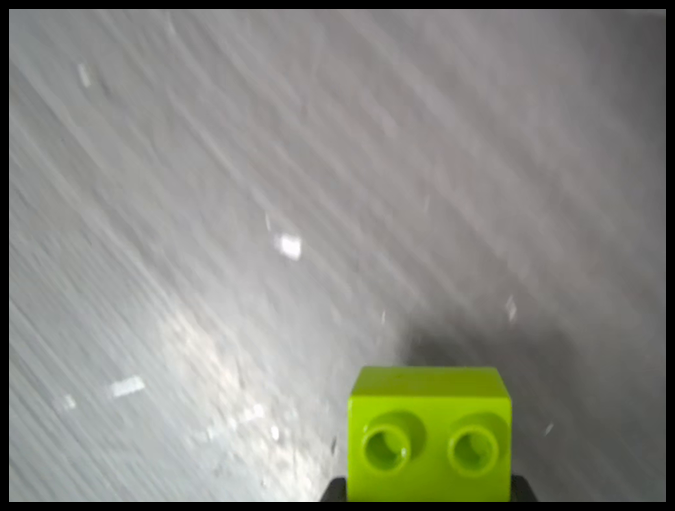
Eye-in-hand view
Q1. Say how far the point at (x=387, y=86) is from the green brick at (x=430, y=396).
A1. In the real scene, the point at (x=387, y=86) and the green brick at (x=430, y=396) are separated by 76 millimetres, point to point.

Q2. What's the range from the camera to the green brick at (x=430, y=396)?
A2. The distance from the camera to the green brick at (x=430, y=396) is 82 millimetres.

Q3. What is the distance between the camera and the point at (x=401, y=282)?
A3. From where the picture was taken, the point at (x=401, y=282) is about 116 millimetres away.

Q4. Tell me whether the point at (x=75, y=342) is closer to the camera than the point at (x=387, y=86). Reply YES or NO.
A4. NO

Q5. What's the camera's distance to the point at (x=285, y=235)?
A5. In this image, the depth of the point at (x=285, y=235) is roughly 123 millimetres.

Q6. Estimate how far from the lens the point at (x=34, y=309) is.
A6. The z-distance from the camera to the point at (x=34, y=309) is 141 millimetres.

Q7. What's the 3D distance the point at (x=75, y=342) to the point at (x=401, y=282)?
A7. The direct distance between the point at (x=75, y=342) and the point at (x=401, y=282) works out to 91 millimetres.

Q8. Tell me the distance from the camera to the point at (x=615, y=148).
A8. The point at (x=615, y=148) is at a depth of 102 millimetres.

